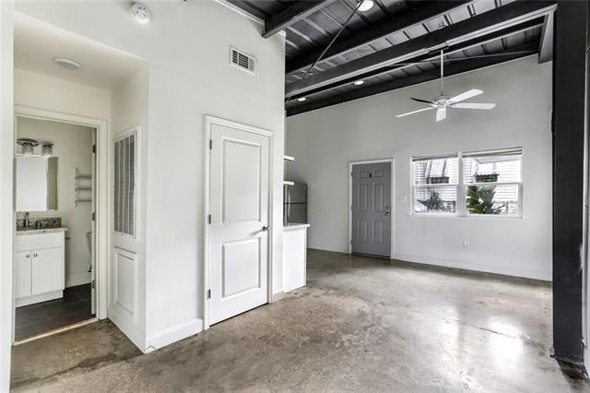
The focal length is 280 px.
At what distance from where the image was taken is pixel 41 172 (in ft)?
12.9

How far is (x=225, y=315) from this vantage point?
3.14 meters

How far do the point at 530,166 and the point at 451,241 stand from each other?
180 centimetres

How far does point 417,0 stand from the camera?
3.33 m

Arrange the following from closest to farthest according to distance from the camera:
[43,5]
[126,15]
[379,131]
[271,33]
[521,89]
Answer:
[43,5] → [126,15] → [271,33] → [521,89] → [379,131]

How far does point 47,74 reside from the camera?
2.71 metres

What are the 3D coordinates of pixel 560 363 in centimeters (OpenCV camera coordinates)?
(221, 140, 237)

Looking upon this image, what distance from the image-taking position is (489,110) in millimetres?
5074

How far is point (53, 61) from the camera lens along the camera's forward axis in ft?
8.11

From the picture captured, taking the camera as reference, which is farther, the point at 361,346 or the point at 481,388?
the point at 361,346

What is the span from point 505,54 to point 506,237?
3.11 meters

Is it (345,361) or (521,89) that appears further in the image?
(521,89)

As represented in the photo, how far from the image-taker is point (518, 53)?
4.66 metres

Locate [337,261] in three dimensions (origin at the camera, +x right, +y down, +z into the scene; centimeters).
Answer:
(92, 139, 609)

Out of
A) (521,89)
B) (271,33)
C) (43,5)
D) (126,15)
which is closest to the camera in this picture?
(43,5)

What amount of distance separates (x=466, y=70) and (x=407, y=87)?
1.05 meters

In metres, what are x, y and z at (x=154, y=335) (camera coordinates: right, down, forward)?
(-1.26, 1.24, 2.55)

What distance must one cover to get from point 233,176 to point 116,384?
2.06 meters

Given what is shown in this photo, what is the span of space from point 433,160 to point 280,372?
5058 mm

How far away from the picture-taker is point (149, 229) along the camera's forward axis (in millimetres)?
2533

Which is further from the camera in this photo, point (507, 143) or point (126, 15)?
point (507, 143)

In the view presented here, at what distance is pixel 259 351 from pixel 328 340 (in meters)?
0.67

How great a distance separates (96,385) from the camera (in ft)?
6.72
